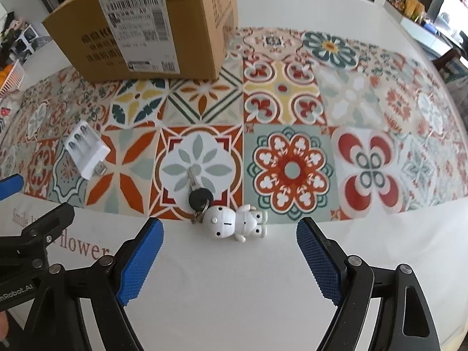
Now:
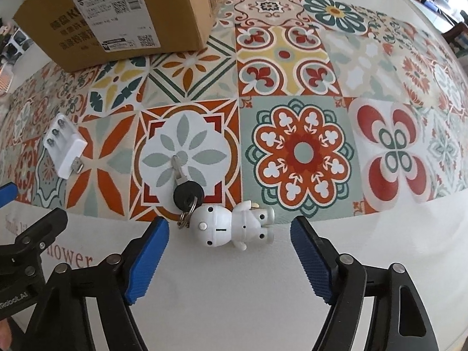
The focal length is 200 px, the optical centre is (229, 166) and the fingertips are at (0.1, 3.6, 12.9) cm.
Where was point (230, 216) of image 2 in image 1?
[234, 215]
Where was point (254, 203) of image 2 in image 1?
[252, 206]
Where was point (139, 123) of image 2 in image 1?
[160, 138]
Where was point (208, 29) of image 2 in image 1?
[220, 62]
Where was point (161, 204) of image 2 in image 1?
[177, 205]
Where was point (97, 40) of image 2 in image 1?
[124, 60]
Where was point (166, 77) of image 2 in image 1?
[184, 101]
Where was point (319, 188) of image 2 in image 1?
[303, 198]
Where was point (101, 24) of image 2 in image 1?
[130, 47]
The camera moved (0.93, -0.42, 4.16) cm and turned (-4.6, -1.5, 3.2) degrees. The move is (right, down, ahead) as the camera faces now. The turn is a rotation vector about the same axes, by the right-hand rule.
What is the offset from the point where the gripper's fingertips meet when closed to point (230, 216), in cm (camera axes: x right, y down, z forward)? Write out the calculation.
Match in image 1: (234, 215)
Lens distortion: small
Corrected for the turn = (234, 215) rotated by (4.6, 1.5, -3.2) degrees = (241, 198)
Disparity in y = 198 − 216 = -18 px
Pixels from centre = 198 − 166 = 32 px
Depth = (focal length × move down − pixels from centre × move ahead) / disparity = (200 × (-0.42) − 32 × 4.16) / (-18) = (-84 − 133.12) / (-18) = -217.12 / (-18) = 12.1 cm
Right of the camera = (x − centre x) × depth / focal length = (230 − 229) × 12.1 / 200 = 0.1 cm
Down from the camera = (y − centre y) × depth / focal length = (216 − 166) × 12.1 / 200 = 3.0 cm
Offset = (right, down, depth) − fingertips = (0.1, 3.0, 12.1) − (0.1, 3.6, 12.9) = (0.0, -0.6, -0.8) cm
If I closed now, would that point be between the fingertips? yes
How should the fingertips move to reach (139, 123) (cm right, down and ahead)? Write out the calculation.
Match in image 1: (160, 138)
Lens distortion: too large to triangulate
Depth by eye ≈ 16.5 cm
Right of the camera ≈ -8.1 cm
Down from the camera ≈ -3.9 cm
Offset = (right, down, depth) − fingertips = (-8.1, -3.9, 16.5) − (0.1, 3.6, 12.9) = (-8.2, -7.5, 3.6) cm
If I closed now, would that point be between the fingertips? no
